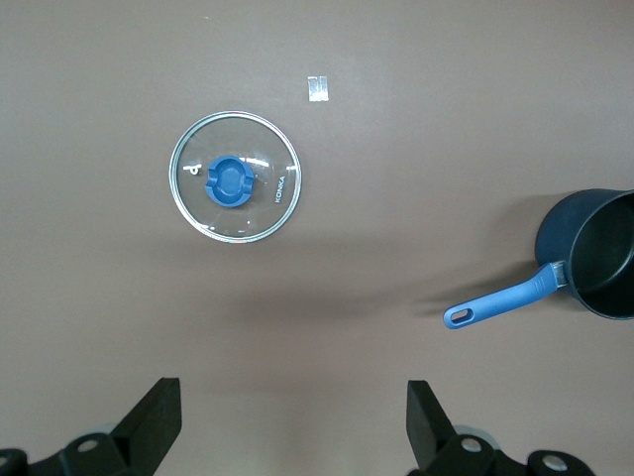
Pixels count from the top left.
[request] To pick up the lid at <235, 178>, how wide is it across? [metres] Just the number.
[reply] 0.170
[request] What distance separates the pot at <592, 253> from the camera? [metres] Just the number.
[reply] 0.557
